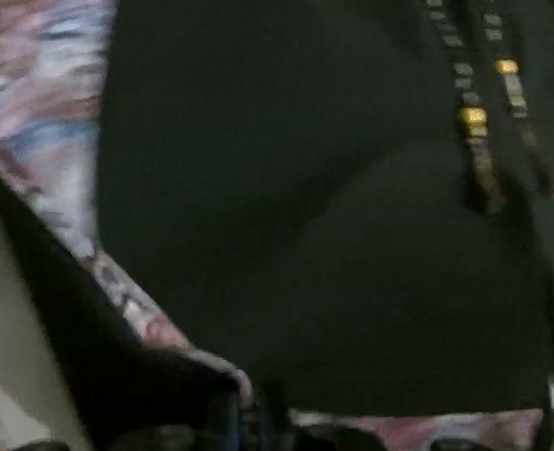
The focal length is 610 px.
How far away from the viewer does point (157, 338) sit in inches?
5.42

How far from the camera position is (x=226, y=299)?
21.3 centimetres

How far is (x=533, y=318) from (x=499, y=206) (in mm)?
63

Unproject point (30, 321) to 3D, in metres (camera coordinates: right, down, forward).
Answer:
(-0.075, 0.029, 0.172)

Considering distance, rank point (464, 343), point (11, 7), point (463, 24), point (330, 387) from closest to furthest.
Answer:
point (11, 7) < point (330, 387) < point (464, 343) < point (463, 24)

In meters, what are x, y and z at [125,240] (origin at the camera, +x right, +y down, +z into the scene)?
(-0.051, 0.005, 0.197)

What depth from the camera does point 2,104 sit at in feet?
0.580

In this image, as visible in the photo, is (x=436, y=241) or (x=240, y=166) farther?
(x=436, y=241)

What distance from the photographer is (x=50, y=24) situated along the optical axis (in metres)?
0.194

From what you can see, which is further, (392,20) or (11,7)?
(392,20)

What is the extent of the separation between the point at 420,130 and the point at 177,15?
13.7cm

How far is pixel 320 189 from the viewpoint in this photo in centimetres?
24.9

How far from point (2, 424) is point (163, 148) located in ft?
0.362

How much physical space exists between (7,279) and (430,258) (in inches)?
7.33

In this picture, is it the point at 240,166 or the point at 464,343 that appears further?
the point at 464,343

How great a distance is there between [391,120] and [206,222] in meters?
0.120

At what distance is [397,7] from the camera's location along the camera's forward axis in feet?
1.053

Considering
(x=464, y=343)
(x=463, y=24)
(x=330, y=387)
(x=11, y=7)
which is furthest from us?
(x=463, y=24)

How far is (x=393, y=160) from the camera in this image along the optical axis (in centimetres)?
28.1

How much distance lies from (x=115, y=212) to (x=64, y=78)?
51mm

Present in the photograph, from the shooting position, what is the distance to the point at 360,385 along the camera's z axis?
0.780 ft

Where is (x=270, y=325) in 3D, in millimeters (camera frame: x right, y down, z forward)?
(-2, 37, 220)

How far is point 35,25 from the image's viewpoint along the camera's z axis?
0.189 meters
